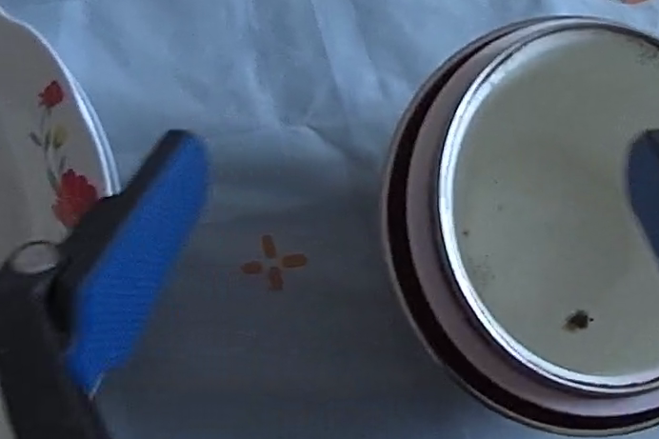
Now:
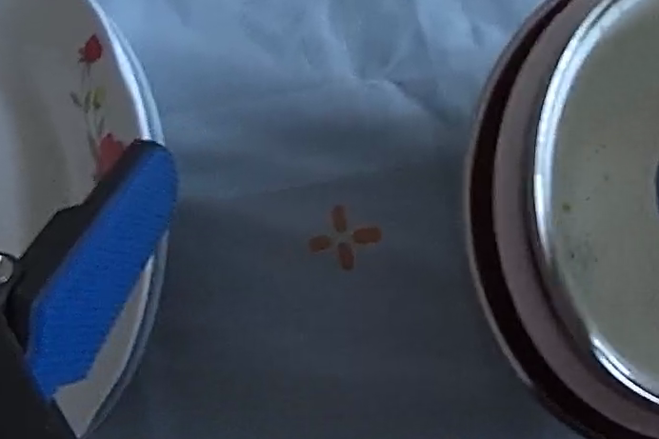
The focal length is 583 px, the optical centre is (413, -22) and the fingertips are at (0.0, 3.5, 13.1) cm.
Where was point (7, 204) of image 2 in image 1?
out of view
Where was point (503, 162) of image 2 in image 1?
[414, 194]
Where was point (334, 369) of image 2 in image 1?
[272, 377]
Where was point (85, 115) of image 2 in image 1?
[45, 153]
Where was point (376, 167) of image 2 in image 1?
[299, 202]
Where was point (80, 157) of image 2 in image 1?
[40, 192]
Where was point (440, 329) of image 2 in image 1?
[362, 341]
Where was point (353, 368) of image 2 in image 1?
[288, 376]
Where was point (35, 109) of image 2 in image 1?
out of view
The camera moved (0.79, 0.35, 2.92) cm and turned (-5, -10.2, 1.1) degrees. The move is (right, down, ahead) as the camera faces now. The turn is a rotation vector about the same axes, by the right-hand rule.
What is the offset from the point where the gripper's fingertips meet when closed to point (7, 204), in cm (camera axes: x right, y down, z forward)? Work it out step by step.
Same point in image 1: out of view, so can't triangulate
Depth by eye ≈ 15.1 cm
Right of the camera ≈ -13.7 cm
Down from the camera ≈ 7.6 cm
Offset = (right, down, depth) − fingertips = (-13.7, 7.6, 15.1) − (0.0, 3.5, 13.1) = (-13.7, 4.1, 2.0) cm
Is that point where the fingertips would close? no
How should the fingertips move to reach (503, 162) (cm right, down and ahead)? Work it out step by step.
Same point in image 1: (414, 194)
Lens distortion: too large to triangulate
Depth by eye ≈ 10.6 cm
Right of the camera ≈ 1.7 cm
Down from the camera ≈ 3.5 cm
Offset = (right, down, depth) − fingertips = (1.7, 3.5, 10.6) − (0.0, 3.5, 13.1) = (1.7, 0.0, -2.5) cm
Is that point where the fingertips would close? yes
